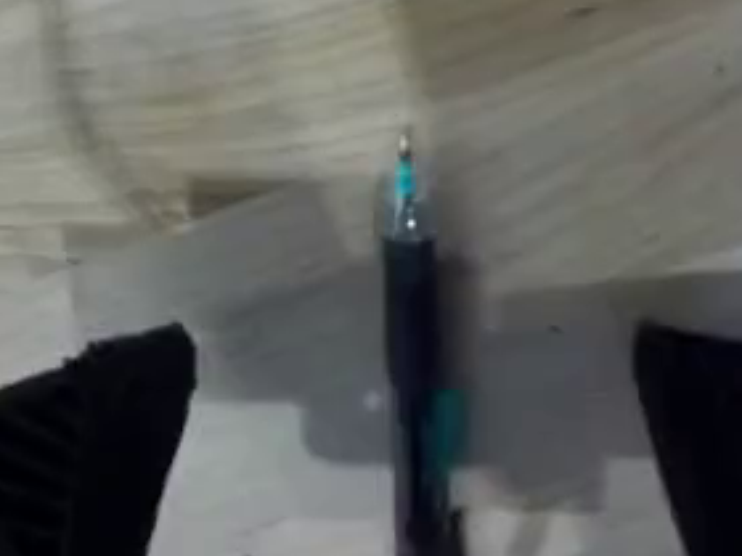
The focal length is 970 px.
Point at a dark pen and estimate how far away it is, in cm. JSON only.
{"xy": [427, 403], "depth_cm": 21.1}
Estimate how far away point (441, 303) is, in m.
0.208
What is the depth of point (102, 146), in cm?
20.1
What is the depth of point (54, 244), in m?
0.210
